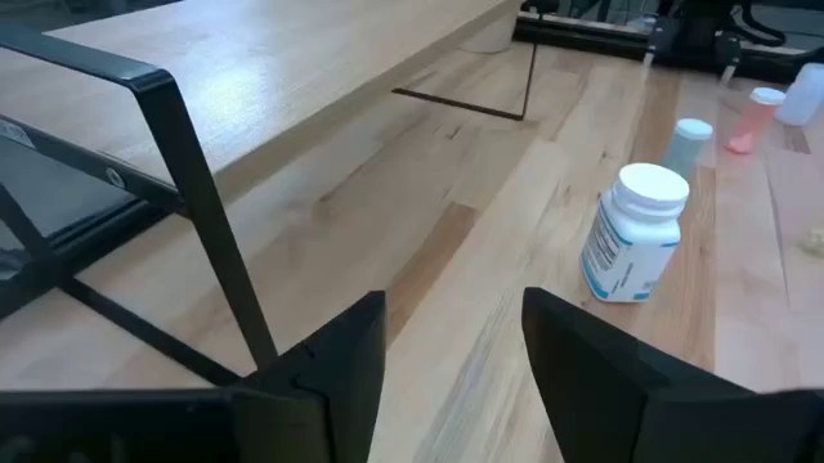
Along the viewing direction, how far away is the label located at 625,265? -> 10.1 inches.
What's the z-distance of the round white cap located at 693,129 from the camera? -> 13.5 inches.
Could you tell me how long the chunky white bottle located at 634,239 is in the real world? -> 3.6 inches.
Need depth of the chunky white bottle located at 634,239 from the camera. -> 9.6 inches.
